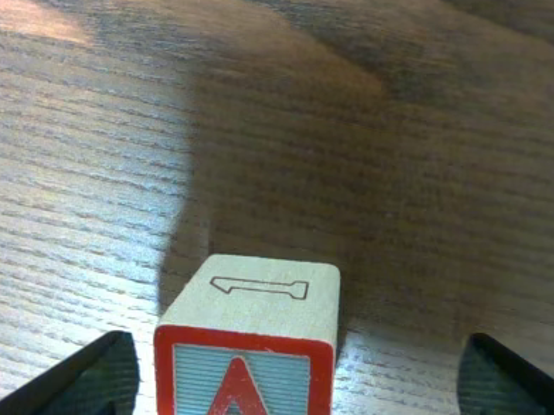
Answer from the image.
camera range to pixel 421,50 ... 3.4 inches
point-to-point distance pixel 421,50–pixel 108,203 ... 2.9 inches
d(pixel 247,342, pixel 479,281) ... 2.1 inches
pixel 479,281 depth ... 3.8 inches
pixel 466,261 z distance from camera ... 3.8 inches
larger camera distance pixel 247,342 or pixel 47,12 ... pixel 47,12
